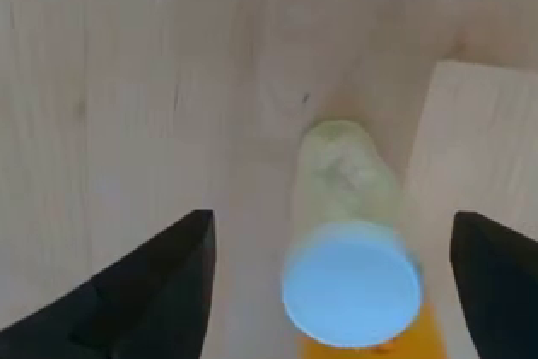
Query: will need to grip the white cap seen at (354, 284), how wide is it
Options: 5.4 cm | 11.2 cm | 2.6 cm
Result: 2.6 cm
